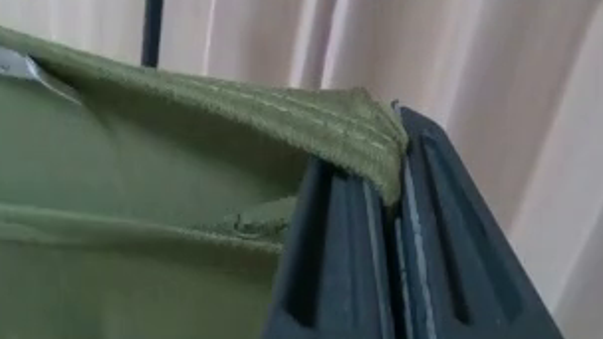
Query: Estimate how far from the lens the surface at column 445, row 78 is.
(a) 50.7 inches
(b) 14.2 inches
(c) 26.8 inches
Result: c
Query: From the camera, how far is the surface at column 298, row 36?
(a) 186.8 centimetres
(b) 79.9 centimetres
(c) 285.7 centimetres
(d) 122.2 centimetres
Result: b
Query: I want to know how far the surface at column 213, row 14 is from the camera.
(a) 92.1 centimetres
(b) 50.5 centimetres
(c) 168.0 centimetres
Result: a
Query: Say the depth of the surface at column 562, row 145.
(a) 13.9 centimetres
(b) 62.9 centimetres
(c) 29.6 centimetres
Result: b
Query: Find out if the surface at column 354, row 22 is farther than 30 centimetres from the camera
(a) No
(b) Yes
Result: b
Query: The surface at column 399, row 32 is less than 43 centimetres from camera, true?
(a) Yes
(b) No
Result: b
